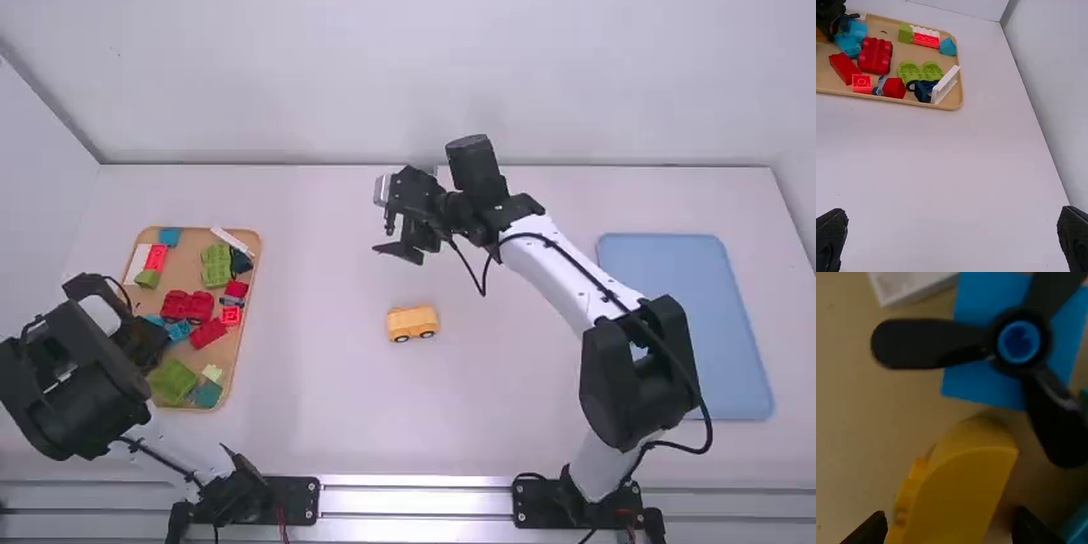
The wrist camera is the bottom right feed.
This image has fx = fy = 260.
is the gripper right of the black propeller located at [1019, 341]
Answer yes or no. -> No
